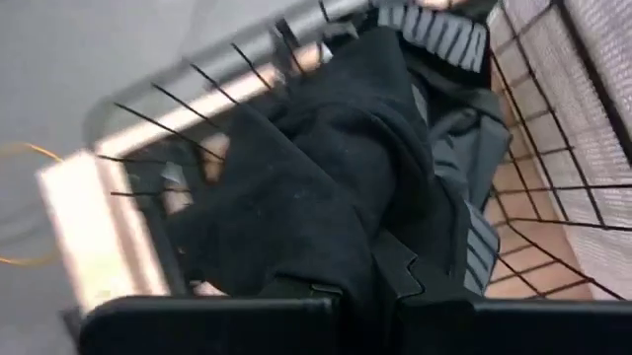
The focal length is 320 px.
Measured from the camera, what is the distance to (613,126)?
18.3 centimetres

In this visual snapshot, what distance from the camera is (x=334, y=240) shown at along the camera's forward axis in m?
0.082

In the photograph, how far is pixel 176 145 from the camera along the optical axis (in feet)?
1.109

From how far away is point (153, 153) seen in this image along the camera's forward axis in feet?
1.128

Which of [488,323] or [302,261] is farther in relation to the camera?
[302,261]

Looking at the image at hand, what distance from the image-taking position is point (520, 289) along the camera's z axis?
11.12 inches

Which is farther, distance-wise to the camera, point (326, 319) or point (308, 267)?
point (308, 267)

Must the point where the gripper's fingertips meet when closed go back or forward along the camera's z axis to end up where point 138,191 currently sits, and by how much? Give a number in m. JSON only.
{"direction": "forward", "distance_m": 0.237}

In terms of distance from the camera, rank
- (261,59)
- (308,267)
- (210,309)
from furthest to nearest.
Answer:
(261,59) → (308,267) → (210,309)

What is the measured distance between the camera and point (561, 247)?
0.279 m

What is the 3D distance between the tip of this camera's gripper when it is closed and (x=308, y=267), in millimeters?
43

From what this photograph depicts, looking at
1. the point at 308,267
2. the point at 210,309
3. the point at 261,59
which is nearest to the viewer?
the point at 210,309

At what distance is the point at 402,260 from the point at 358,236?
1.5cm

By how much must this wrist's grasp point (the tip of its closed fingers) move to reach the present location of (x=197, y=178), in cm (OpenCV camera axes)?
(-13.6, -2.0, 22.3)

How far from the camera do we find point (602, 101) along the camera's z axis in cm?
18.3

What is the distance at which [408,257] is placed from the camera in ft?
0.242

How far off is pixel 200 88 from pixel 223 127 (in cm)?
6.4

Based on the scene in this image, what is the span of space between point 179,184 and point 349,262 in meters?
0.307

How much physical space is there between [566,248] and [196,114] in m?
0.371

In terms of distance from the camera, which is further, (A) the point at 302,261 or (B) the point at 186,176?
(B) the point at 186,176

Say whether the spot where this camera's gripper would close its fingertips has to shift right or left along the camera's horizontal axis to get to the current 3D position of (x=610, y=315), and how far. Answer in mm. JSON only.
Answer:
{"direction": "right", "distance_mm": 22}

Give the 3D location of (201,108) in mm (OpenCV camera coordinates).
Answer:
(-122, -75, 335)

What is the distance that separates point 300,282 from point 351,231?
0.025 m

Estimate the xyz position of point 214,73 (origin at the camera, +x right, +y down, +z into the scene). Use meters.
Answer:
(-0.110, -0.114, 0.340)

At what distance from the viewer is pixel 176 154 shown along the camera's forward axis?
338 mm

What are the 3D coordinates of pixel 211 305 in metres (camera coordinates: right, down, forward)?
(-0.011, 0.014, 0.034)

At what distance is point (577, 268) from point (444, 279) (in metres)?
0.297
